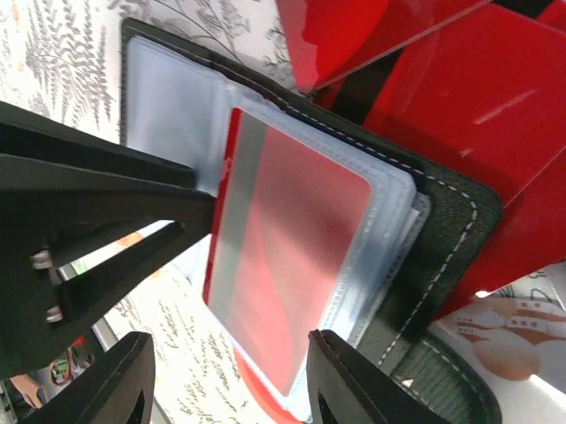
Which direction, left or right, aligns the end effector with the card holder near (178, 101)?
left
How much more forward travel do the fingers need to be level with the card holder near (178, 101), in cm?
7.8cm
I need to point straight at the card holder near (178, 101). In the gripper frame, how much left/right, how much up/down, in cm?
left by 2.3cm, up by 4.9cm
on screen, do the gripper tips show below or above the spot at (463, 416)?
above
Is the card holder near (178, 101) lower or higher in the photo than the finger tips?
higher
